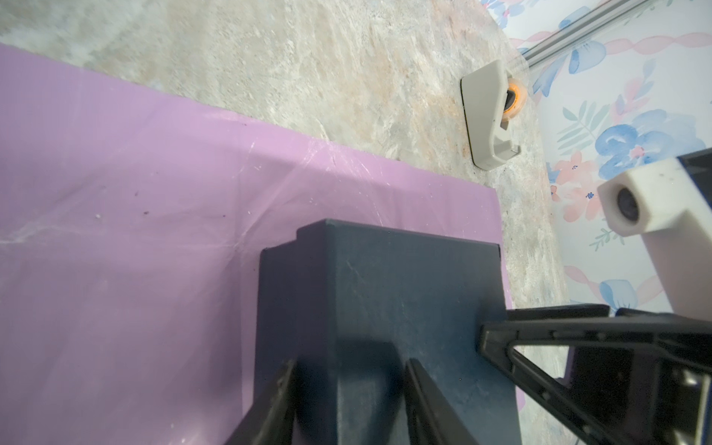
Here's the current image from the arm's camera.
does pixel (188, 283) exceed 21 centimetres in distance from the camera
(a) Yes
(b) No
b
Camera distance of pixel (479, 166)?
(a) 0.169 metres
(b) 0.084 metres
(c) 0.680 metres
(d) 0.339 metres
d
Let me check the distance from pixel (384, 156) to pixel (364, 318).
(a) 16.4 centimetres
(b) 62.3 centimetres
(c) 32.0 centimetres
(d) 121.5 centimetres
a
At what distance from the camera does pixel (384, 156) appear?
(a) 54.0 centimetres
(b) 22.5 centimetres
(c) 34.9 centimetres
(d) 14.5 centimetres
b
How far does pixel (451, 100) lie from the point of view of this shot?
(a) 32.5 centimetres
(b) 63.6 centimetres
a
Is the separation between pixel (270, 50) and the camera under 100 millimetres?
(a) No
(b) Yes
a
